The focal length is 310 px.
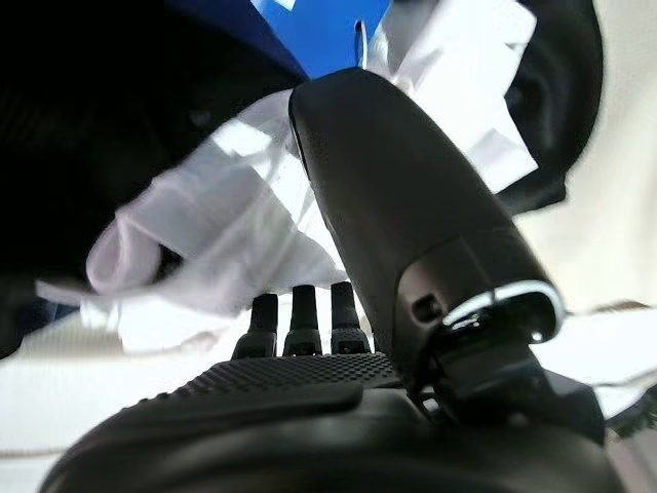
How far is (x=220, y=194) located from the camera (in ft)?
0.47

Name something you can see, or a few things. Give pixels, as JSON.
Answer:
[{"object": "white garment", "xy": [235, 247]}]

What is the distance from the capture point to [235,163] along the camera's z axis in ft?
0.46

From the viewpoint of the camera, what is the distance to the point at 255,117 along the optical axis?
0.14 meters
